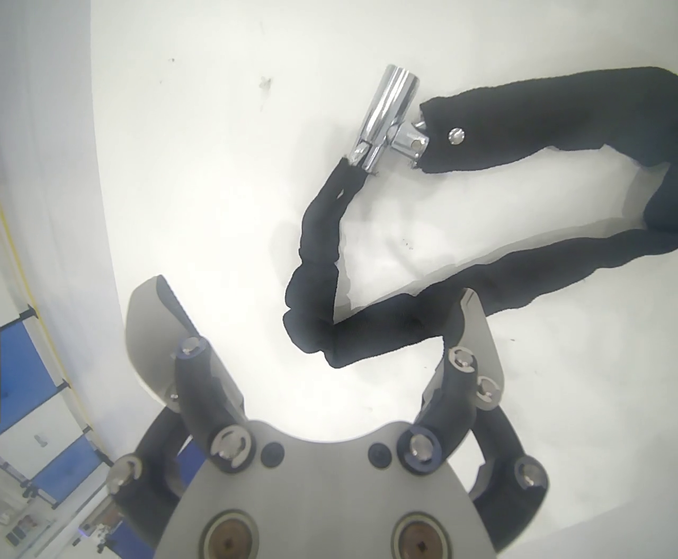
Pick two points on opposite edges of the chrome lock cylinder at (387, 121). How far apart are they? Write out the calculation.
True span ≈ 3.6 cm
Edges: (366, 111), (427, 140)
Span in the image = sqrt((427 - 366)^2 + (140 - 111)^2) = 68 px
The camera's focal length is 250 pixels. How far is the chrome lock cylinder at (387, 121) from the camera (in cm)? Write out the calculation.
Depth = focal length * true span / span in the image = 250 * 3.6 / 68 = 13.2 cm
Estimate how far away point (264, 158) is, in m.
0.182
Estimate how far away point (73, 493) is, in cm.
310.5
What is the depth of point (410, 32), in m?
0.123
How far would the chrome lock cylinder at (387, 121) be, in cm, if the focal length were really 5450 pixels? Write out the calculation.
Depth = focal length * true span / span in the image = 5450 * 3.6 / 68 = 288.5 cm
